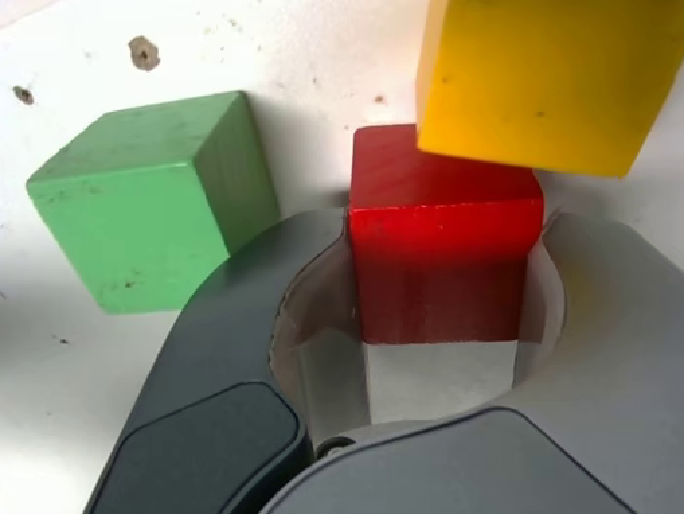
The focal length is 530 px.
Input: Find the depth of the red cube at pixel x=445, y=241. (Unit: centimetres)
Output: 10.9 centimetres.
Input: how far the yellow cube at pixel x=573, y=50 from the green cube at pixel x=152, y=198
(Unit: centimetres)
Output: 8.5 centimetres.
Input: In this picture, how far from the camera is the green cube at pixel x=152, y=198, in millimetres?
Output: 111 millimetres.
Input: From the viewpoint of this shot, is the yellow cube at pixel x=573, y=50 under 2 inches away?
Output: No.
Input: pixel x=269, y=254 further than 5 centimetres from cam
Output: Yes.
